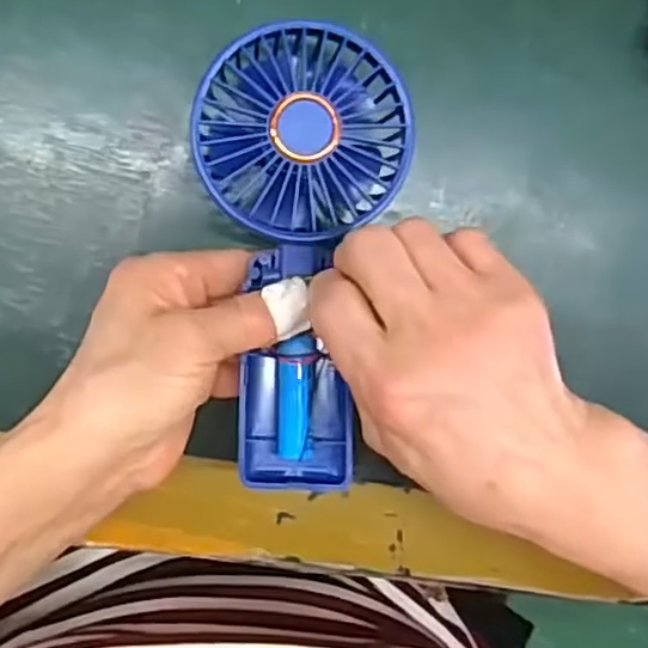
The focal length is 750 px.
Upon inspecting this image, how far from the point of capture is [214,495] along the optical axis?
1.127 feet

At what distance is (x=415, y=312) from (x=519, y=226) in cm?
13.1

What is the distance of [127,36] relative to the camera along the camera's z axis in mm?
312

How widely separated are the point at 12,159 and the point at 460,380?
0.207m

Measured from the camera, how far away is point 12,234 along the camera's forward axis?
31.4 cm

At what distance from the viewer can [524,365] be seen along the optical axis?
261mm

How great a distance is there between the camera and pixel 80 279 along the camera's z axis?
32.2 centimetres

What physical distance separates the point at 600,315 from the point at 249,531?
0.631 feet

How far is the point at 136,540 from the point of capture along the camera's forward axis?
34.4 centimetres

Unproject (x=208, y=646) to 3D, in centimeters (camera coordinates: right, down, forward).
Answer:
(-4.4, 11.5, 28.7)

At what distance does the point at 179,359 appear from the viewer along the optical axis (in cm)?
25.8

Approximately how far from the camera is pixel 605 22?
1.155ft

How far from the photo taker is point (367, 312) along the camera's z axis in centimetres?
26.3

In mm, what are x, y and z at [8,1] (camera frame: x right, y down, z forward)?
(-135, -138, 296)

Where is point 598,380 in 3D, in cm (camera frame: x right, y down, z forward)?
(12.7, 2.4, 37.9)

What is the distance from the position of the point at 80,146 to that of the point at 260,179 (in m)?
0.083
